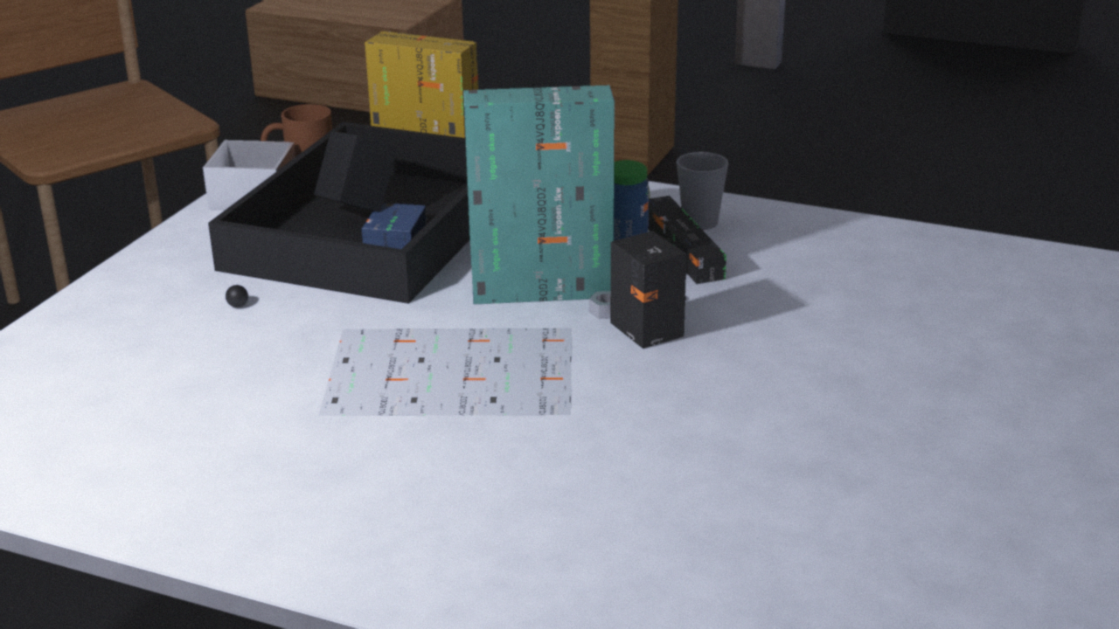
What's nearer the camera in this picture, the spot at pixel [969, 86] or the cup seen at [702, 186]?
The cup seen at [702, 186], I think.
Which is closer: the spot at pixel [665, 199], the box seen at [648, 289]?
The closer one is the box seen at [648, 289].
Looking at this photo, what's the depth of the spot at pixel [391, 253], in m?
Roughly 1.98 m.
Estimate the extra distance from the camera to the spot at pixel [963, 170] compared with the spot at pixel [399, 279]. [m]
Something like 2.19 m.
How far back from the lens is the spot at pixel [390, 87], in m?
The spot at pixel [390, 87] sits about 2.37 m away.
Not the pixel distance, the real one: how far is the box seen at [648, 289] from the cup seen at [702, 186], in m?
Looks like 0.35 m.
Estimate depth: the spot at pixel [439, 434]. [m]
1.73 m, roughly.
